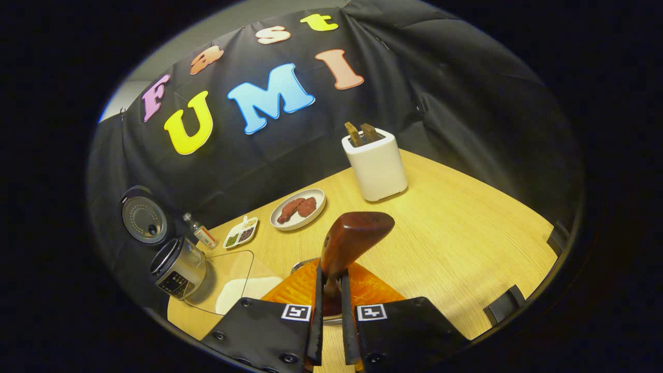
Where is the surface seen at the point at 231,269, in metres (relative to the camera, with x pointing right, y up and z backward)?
(-0.311, -0.279, -0.379)

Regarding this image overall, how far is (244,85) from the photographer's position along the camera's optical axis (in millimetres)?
584

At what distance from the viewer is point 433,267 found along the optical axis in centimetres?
19.2

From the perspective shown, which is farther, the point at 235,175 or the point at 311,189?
the point at 235,175

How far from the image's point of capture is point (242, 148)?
729mm

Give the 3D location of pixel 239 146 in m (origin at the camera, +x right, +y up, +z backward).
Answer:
(-0.477, 0.250, -0.721)

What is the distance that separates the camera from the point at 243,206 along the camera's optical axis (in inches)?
33.32

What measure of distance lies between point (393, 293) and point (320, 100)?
2.821 feet

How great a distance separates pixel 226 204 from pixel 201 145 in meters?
0.416

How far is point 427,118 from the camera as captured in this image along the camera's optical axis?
0.745 m

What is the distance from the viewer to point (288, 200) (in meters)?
0.607

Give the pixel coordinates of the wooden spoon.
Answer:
(349,241)

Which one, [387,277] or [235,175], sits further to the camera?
[235,175]

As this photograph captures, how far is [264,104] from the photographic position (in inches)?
26.10

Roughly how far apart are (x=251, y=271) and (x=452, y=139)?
3.462 ft

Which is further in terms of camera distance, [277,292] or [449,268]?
[449,268]

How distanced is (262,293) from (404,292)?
285 mm

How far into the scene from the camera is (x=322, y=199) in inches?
21.06
